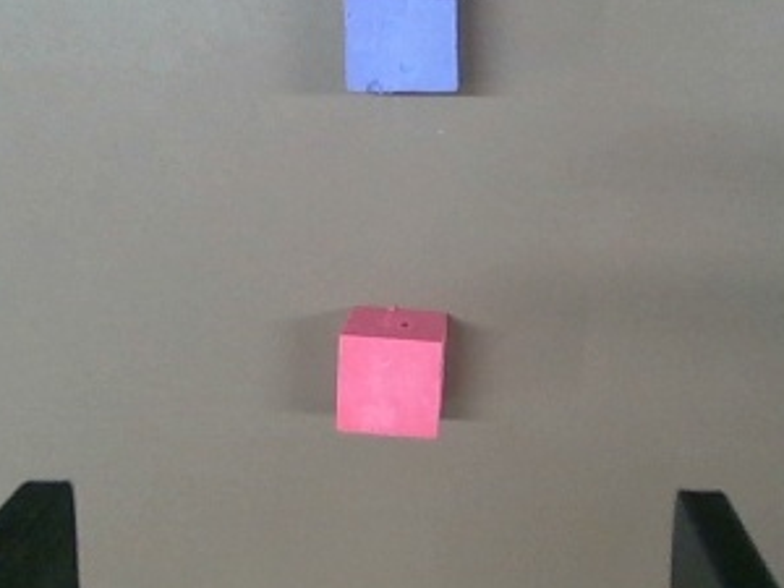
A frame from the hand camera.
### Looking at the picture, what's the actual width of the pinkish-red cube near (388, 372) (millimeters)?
62 mm

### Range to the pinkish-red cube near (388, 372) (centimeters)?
58.7 cm

